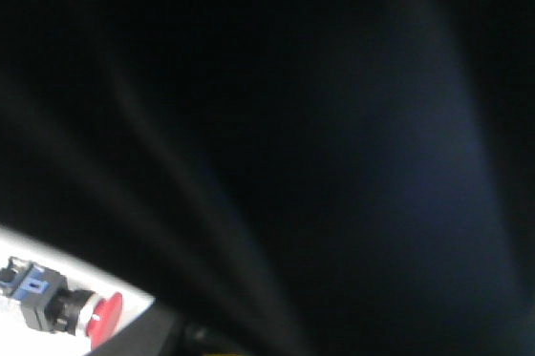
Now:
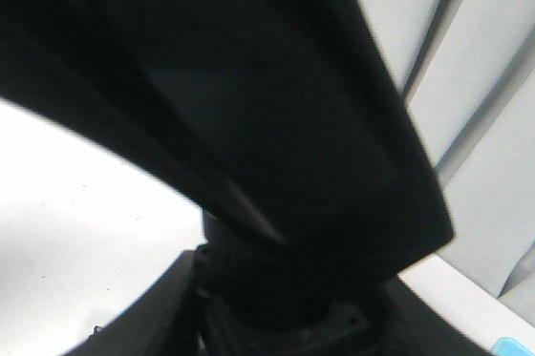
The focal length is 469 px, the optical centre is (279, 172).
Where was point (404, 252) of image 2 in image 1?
on the gripper
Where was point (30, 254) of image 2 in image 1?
out of view
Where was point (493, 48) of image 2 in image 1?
out of view
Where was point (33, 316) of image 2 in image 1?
out of view
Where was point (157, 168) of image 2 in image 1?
on the gripper
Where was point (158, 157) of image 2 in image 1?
on the gripper
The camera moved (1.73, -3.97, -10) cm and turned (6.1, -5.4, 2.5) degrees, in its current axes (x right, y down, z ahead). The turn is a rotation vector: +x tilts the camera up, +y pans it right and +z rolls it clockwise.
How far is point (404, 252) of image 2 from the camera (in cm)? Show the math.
Same point in image 1: it moves with the camera, so can't triangulate
Depth ≈ 8.2 cm
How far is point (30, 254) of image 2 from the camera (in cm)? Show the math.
Same point in image 1: out of view, so can't triangulate
Depth ≈ 48.0 cm
